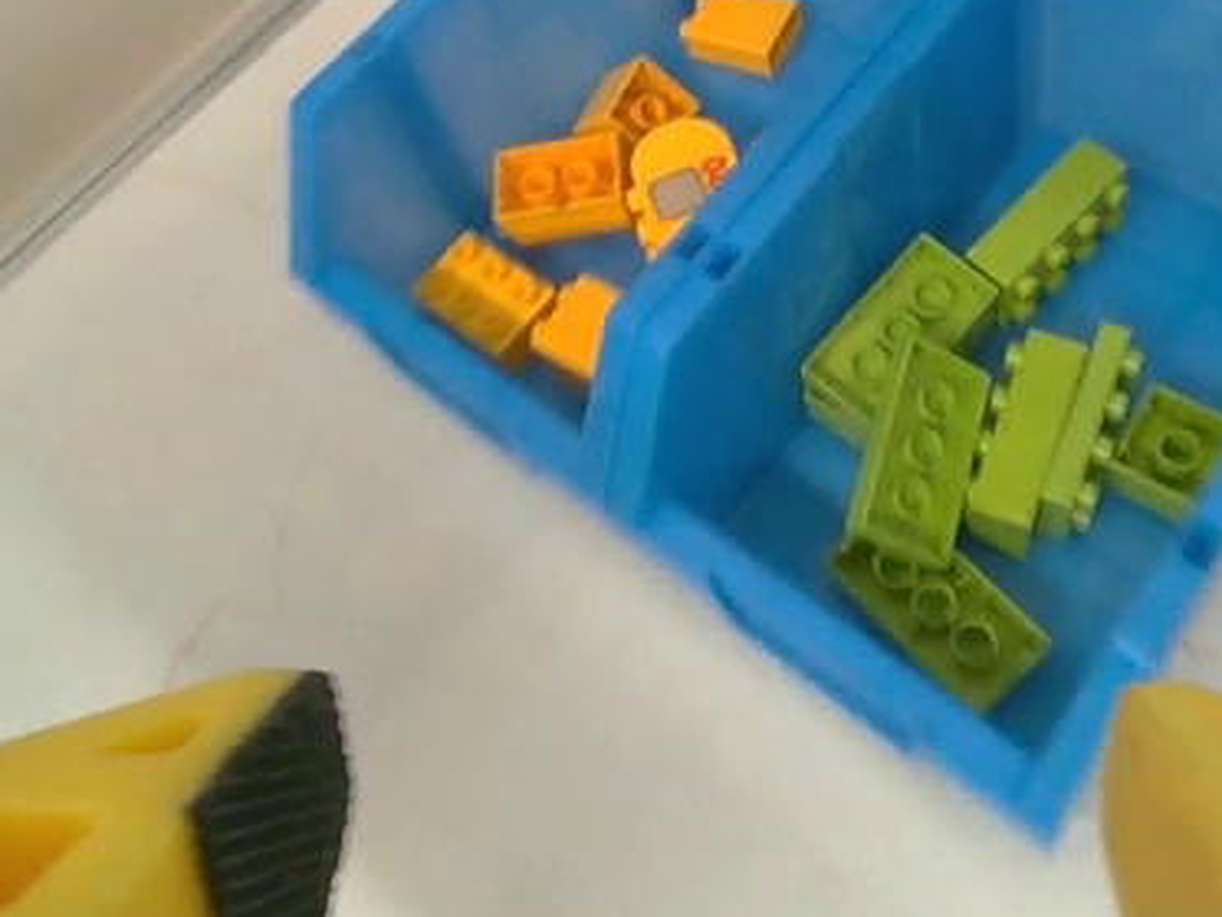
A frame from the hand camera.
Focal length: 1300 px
Determine the length of the green brick near (918, 455). 0.066 metres
What's the as-the-crow-flies distance from the green brick near (918, 455) to the lime green lego near (954, 619)? 0.050 metres
Estimate depth: the lime green lego near (954, 619). 0.386 metres
Tell me how far into the scene the green brick near (918, 455) sits, measured from the camera. 0.396 metres
